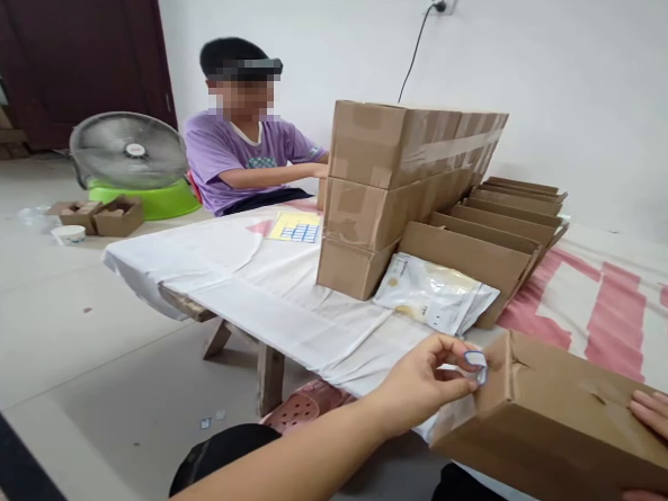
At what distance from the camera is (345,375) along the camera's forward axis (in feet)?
1.60

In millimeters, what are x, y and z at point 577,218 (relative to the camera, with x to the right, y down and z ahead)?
(886, -153, 1191)

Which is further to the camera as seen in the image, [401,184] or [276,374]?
[276,374]

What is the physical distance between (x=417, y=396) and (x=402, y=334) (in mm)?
280

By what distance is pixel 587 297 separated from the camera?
2.393 ft

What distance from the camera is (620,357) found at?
1.810ft

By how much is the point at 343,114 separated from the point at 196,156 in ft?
2.70

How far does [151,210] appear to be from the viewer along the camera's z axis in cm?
204.9

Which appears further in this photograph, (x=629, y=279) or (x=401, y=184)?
(x=629, y=279)

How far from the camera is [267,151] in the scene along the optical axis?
50.44 inches

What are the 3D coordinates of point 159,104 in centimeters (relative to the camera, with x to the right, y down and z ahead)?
(-105.4, -117.8, 224.2)

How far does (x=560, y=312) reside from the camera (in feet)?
2.18

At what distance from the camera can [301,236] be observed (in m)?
0.90

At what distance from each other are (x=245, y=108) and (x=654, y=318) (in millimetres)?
1276

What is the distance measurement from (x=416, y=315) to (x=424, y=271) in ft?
0.33

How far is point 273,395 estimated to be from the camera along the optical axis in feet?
3.00

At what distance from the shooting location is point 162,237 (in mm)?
859

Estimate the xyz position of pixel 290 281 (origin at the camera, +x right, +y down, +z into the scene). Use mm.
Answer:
(-80, 78, 702)

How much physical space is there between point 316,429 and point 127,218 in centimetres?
181.2

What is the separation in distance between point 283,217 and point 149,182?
142.8 cm
